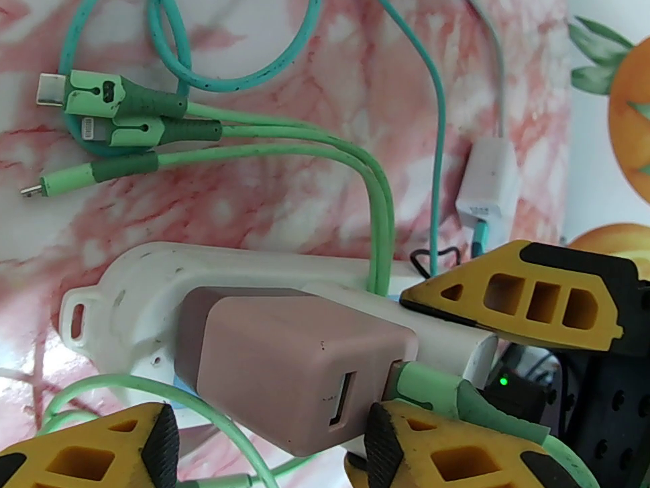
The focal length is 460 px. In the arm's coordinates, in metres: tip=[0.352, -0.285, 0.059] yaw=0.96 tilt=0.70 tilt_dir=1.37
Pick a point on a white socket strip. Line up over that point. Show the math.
White socket strip: pixel (133, 284)
Where the gripper would land: (244, 408)
Gap right in the image: about -0.007 m
Gap up in the image: about 0.019 m
Image right, in the arm's axes = (cos(yaw), sin(yaw)) = (cos(0.96), sin(0.96)) = (0.574, 0.819)
Image up, in the arm's axes = (-sin(yaw), cos(yaw)) = (-0.819, 0.574)
Move = gap right * image right + gap up * image up = -0.007 * (0.574, 0.819) + 0.019 * (-0.819, 0.574) = (-0.020, 0.005) m
New position = tip + move = (0.352, -0.285) + (-0.020, 0.005) = (0.332, -0.280) m
Length of the move = sqrt((-0.020)^2 + 0.005^2) = 0.021 m
Lined up before moving (within 0.02 m)? 0.021 >= 0.02, so no
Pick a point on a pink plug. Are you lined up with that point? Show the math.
Pink plug: pixel (288, 364)
Where the gripper would land: (244, 408)
Gap right in the image: about 0.000 m
Gap up in the image: about 0.018 m
Image right, in the arm's axes = (cos(yaw), sin(yaw)) = (cos(0.96), sin(0.96)) = (0.574, 0.819)
Image up, in the arm's axes = (-sin(yaw), cos(yaw)) = (-0.819, 0.574)
Move = gap right * image right + gap up * image up = 0.000 * (0.574, 0.819) + 0.018 * (-0.819, 0.574) = (-0.015, 0.010) m
New position = tip + move = (0.352, -0.285) + (-0.015, 0.010) = (0.337, -0.275) m
Length of the move = sqrt((-0.015)^2 + 0.010^2) = 0.018 m
Lined up (within 0.02 m)? 0.018 < 0.02, so yes
